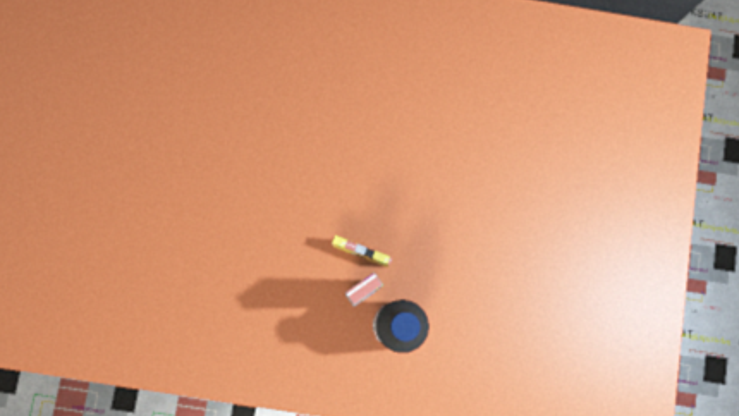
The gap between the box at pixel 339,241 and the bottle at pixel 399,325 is 45 mm.
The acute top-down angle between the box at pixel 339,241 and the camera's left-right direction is 21°.
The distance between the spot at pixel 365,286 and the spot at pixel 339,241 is 114 mm.
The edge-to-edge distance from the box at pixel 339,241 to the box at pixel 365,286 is 23 mm.
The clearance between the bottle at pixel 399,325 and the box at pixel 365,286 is 20 mm.
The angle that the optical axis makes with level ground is 79°.
